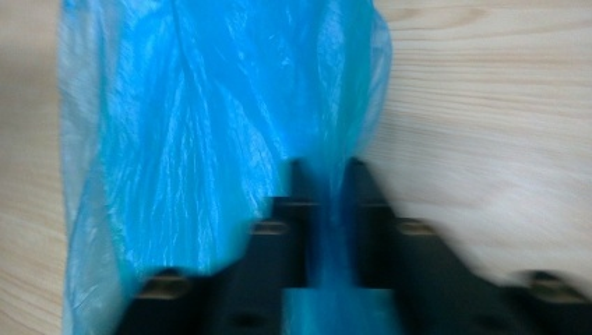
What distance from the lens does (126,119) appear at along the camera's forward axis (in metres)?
0.18

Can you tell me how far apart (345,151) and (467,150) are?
2.14 inches

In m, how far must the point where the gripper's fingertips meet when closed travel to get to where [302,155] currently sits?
0.03

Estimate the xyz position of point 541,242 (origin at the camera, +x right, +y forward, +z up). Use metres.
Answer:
(0.093, 0.113, -0.028)

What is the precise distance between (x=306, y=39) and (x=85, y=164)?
151 millimetres

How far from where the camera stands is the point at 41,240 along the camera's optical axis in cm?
17.0

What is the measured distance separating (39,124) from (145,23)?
10.4cm

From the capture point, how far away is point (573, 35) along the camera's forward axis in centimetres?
14.1

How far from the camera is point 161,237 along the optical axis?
14.6cm

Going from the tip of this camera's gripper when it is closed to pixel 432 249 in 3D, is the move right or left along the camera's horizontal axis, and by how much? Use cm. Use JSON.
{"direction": "right", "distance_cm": 2.1}

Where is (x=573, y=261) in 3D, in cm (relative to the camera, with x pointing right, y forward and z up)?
(10.0, 10.9, -3.4)

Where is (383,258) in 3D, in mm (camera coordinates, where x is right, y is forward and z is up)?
(22, 77, -23)

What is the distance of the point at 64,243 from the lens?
0.543 ft

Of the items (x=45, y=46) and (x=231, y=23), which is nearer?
(x=231, y=23)

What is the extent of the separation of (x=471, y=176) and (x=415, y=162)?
0.076 ft

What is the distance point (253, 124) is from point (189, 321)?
11.2 cm

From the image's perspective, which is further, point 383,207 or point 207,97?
point 207,97

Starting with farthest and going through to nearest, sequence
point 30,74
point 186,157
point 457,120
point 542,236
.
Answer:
point 30,74, point 186,157, point 457,120, point 542,236

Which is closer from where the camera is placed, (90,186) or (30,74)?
(90,186)

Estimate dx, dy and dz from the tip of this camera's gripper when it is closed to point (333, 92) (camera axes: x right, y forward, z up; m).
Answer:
(0.009, 0.033, 0.044)

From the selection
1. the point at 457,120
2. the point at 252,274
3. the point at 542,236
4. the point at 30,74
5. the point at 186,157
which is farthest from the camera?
the point at 30,74

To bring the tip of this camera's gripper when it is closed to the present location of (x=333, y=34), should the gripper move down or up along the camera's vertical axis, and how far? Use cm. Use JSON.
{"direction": "up", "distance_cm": 7.9}

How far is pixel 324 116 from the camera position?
0.14 metres

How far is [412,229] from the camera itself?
72mm

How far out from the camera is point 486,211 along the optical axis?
0.12 m

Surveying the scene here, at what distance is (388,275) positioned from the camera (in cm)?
7.4

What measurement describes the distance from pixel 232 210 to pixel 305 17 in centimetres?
11.2
